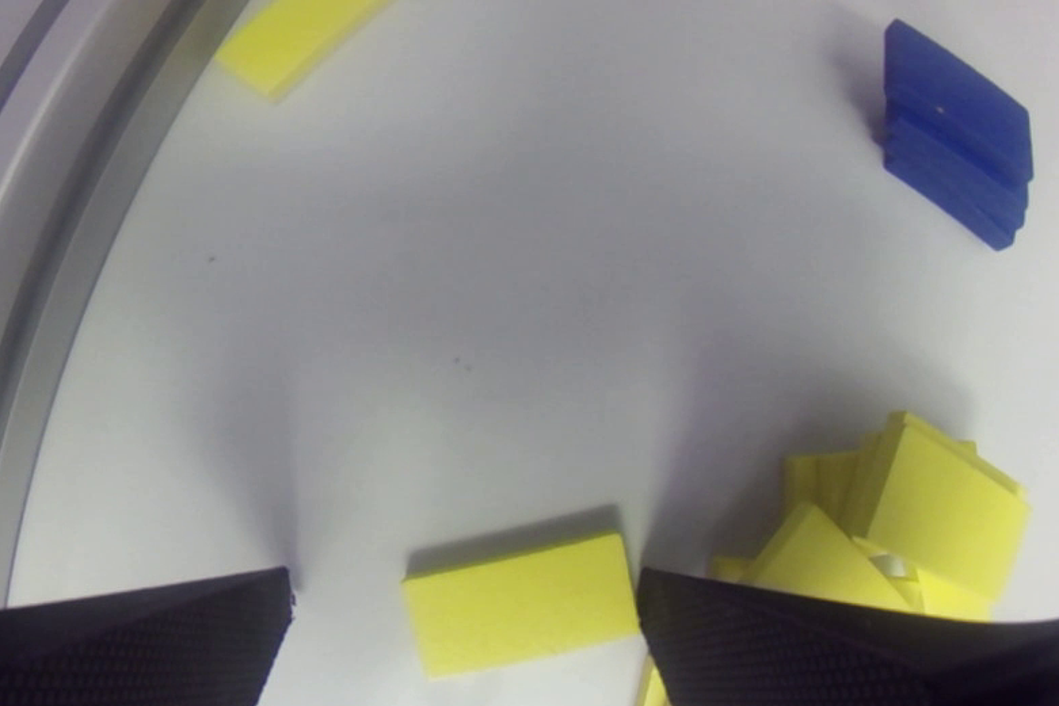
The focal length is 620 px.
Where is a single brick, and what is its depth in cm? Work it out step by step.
Location: (521, 603)
Edge pixels: (410, 631), (630, 582)
Size in the image = sqrt((630 - 410)^2 + (631 - 582)^2) = 225 px
Real size ≈ 4.2 cm
Depth = focal length * real size / size in the image = 620 * 4.2 / 225 = 11.6 cm
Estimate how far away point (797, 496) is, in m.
0.111
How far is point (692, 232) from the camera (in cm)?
11.7
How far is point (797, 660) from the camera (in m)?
0.062
